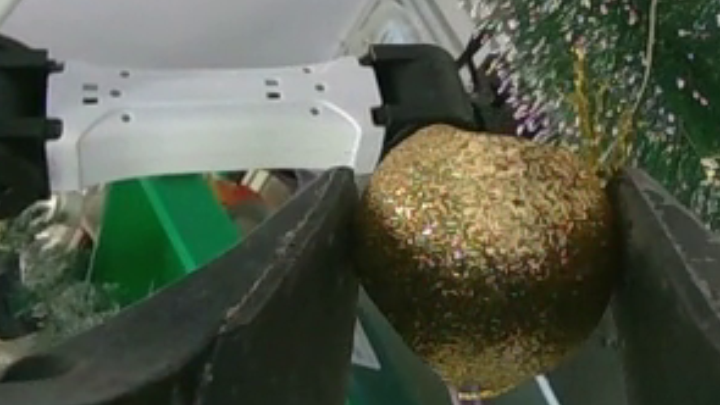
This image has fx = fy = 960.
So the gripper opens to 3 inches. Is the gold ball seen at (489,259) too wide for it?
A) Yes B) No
B) No
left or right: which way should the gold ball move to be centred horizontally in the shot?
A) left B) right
A) left
